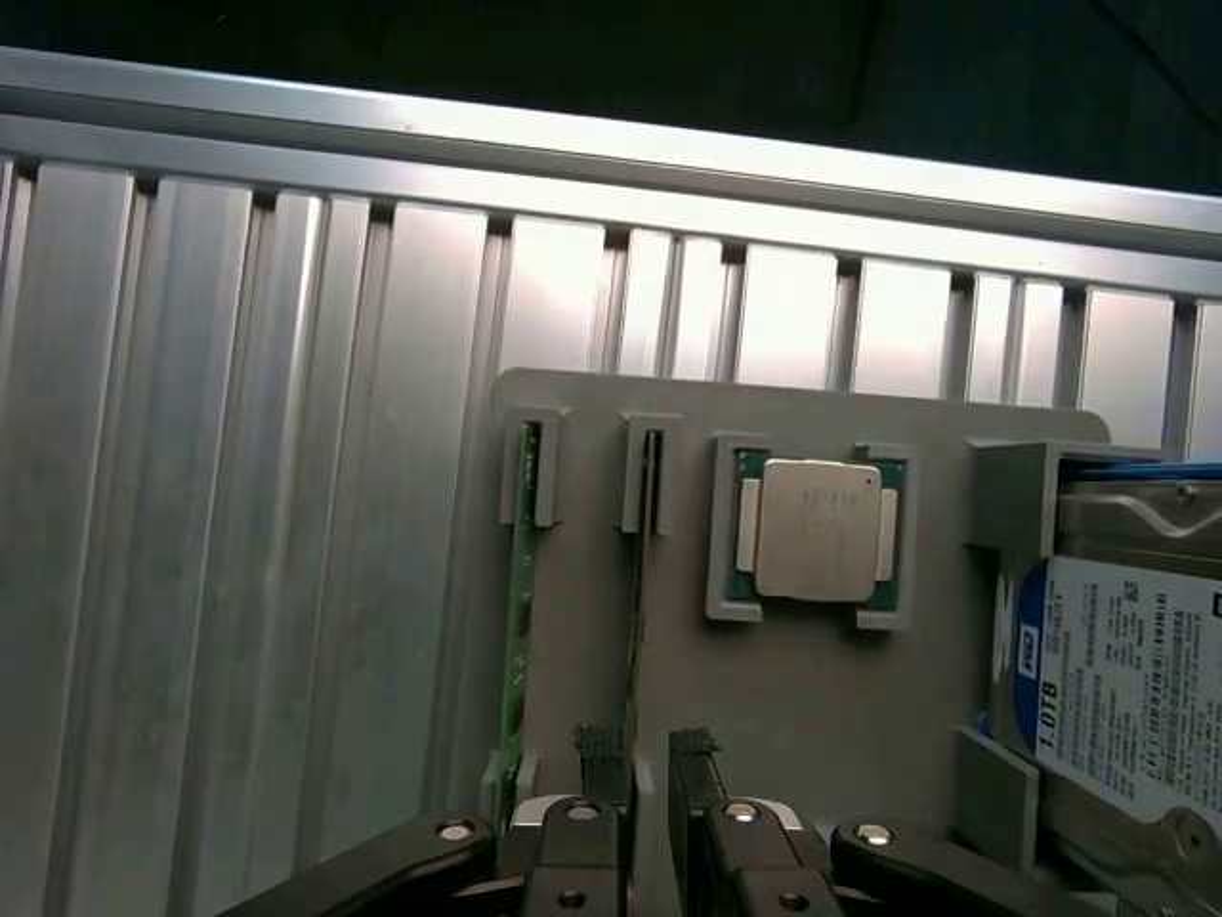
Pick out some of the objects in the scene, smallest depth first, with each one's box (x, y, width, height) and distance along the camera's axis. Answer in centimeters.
1. green RAM stick: [622, 430, 41, 336]; 21.9 cm
2. green RAM stick: [496, 424, 44, 401]; 22.6 cm
3. silver CPU processor: [754, 458, 128, 144]; 23.2 cm
4. gray plastic tray: [441, 371, 666, 542]; 24.4 cm

